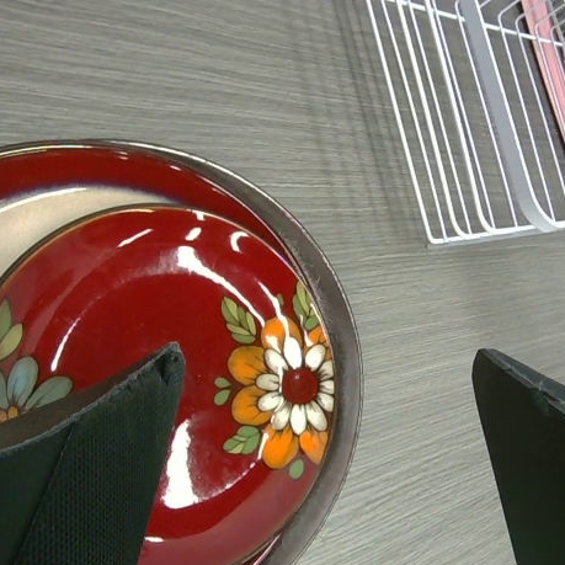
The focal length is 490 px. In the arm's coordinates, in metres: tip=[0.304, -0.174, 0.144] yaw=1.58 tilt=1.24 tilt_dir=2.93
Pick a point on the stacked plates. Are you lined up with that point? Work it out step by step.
Stacked plates: at (22, 185)
Going straight down, the gripper lands at: (227, 388)
Offset right in the image ≈ -0.092 m
Offset up in the image ≈ 0.073 m
Image right, in the arm's axes = (cos(yaw), sin(yaw)) = (cos(1.58), sin(1.58)) = (-0.009, 1.000)
Image up, in the arm's axes = (-sin(yaw), cos(yaw)) = (-1.000, -0.009)
Move = offset right × image right + offset up × image up = -0.092 × (-0.009, 1.000) + 0.073 × (-1.000, -0.009) = (-0.072, -0.093) m
Target = tip + move = (0.304, -0.174) + (-0.072, -0.093) = (0.232, -0.267) m
Distance to move = √((-0.072)² + (-0.093)²) = 0.118 m
Lined up (within 0.02 m)? 0.118 ≥ 0.02, so no
